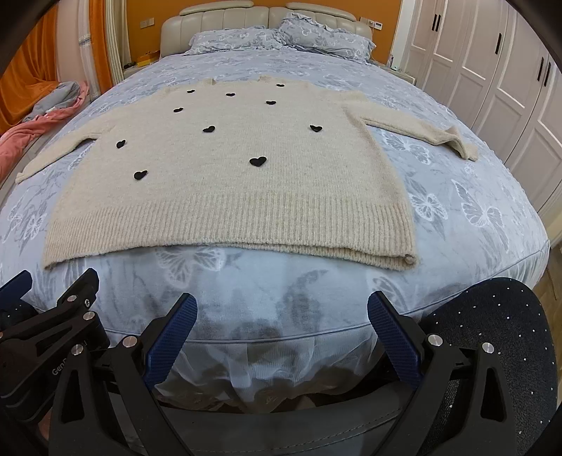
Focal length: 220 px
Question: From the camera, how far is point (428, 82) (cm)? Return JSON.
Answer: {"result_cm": 139.2}

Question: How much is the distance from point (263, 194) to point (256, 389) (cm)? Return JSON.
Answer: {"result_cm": 18.7}

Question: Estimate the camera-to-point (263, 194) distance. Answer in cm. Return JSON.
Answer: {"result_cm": 22.1}

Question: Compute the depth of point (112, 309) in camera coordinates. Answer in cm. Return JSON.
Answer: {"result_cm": 15.2}

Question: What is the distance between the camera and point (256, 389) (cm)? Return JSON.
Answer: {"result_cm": 15.0}

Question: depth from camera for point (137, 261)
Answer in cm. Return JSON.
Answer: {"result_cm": 17.6}

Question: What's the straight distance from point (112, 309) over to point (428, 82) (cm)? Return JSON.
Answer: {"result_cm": 261.2}

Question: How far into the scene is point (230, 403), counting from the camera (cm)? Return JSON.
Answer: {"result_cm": 15.3}

